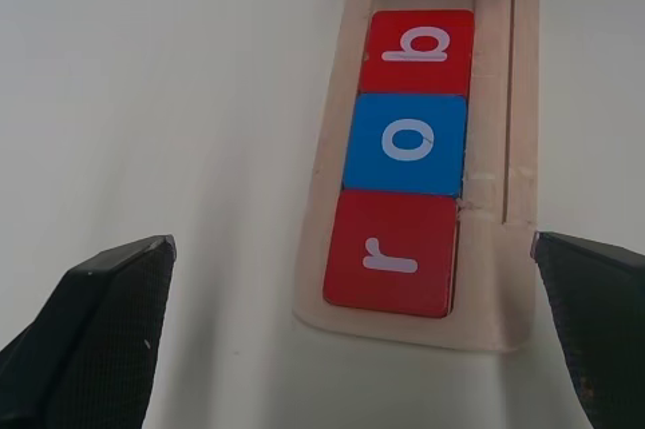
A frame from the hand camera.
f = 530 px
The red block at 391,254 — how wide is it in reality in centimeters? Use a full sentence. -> A grasp on the red block at 391,254 requires a jaw opening of about 2.8 cm.
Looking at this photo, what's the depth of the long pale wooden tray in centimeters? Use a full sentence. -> In this image, the depth of the long pale wooden tray is roughly 11.9 cm.
